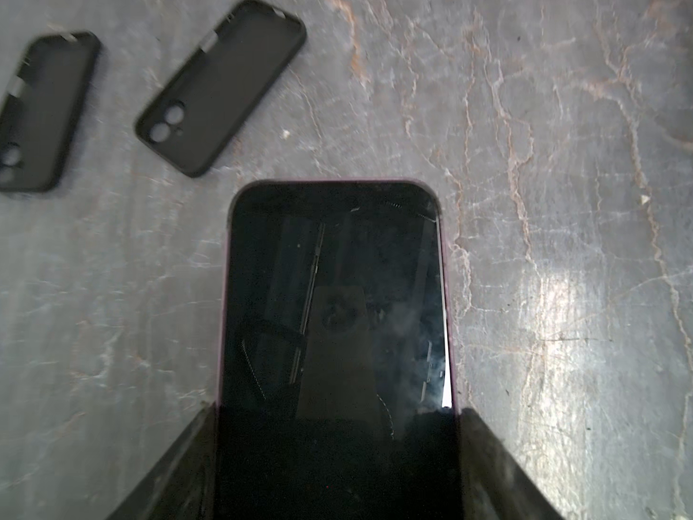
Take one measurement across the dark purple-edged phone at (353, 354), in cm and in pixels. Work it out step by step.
True size ≈ 6.5 cm
Endpoints: (221, 354), (449, 354)
Size in pixels = 449 - 221 = 228 px
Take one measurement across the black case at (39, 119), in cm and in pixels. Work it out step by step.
True size ≈ 15.3 cm
Endpoints: (11, 191), (73, 33)
Size in pixels = √((73 - 11)² + (191 - 33)²) = 170 px
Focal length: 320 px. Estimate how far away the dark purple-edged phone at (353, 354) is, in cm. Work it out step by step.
Distance = focal length × true size / size in pixels = 320 × 6.5 / 228 = 9.1 cm
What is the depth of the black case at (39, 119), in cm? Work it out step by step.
Distance = focal length × true size / size in pixels = 320 × 15.3 / 170 = 28.8 cm
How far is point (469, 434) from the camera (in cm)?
7.9
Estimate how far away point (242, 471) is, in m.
0.072
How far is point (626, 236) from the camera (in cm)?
18.5
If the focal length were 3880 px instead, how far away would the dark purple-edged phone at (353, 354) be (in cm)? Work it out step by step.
Distance = focal length × true size / size in pixels = 3880 × 6.5 / 228 = 110.6 cm
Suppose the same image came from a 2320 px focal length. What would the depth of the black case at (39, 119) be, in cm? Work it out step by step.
Distance = focal length × true size / size in pixels = 2320 × 15.3 / 170 = 208.8 cm
